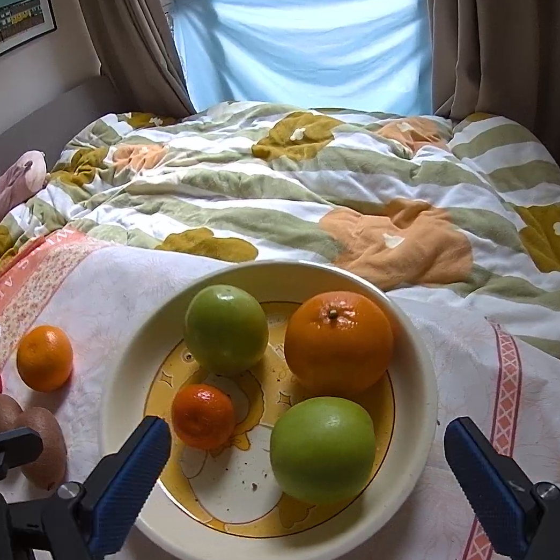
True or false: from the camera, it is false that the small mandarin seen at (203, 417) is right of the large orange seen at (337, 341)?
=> True
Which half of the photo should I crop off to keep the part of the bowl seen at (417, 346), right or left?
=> Left
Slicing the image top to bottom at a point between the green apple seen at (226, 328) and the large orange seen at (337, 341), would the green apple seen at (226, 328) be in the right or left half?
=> Left
